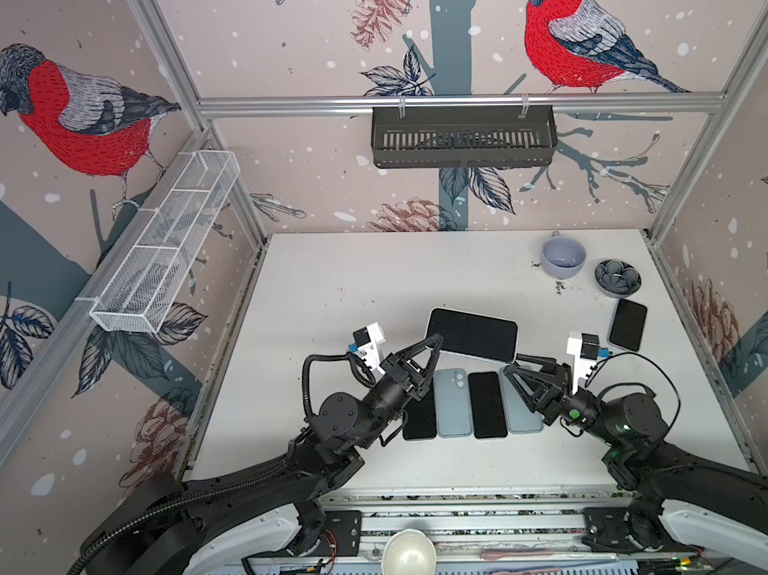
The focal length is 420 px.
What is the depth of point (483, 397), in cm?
89.9
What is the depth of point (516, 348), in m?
0.669
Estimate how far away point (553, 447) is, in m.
0.847
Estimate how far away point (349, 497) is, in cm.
80.9
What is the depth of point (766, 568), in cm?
51.3
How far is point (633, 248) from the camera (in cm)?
121.6
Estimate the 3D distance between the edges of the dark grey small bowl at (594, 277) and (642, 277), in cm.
11.7
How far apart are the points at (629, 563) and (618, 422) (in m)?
0.324
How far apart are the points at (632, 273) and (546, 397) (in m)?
0.602
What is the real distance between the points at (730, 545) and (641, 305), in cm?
61.1
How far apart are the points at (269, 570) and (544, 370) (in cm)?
58.4
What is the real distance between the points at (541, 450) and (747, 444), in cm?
46.0
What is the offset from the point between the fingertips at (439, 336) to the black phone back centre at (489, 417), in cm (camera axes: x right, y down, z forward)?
10.6, 20.4, 19.6
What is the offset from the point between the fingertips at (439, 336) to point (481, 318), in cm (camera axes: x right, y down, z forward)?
7.0, -3.0, 1.1
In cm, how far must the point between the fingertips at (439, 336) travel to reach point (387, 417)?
15.0
